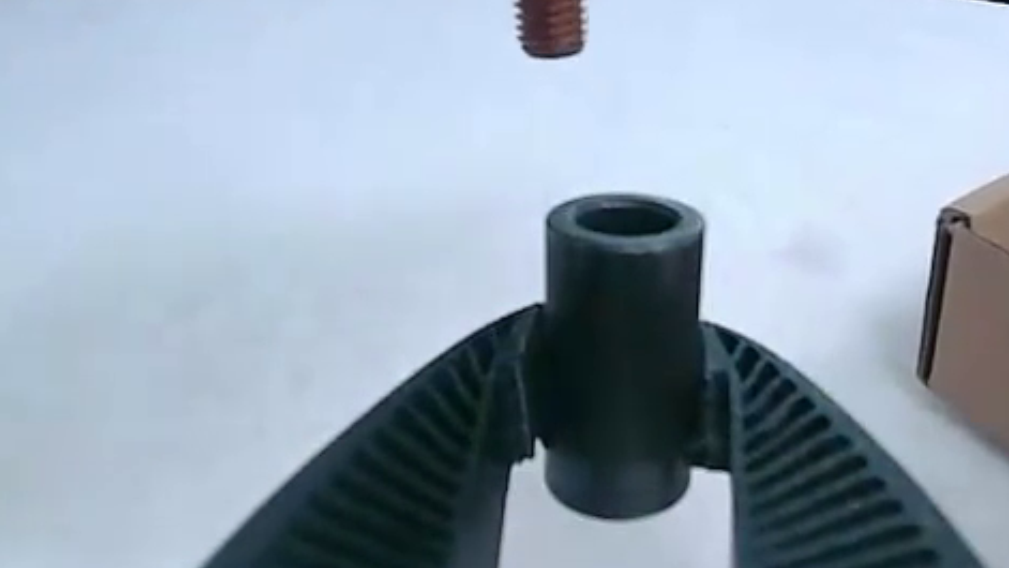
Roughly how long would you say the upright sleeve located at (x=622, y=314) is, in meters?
0.04 meters
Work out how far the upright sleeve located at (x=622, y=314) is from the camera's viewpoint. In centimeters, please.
12 centimeters
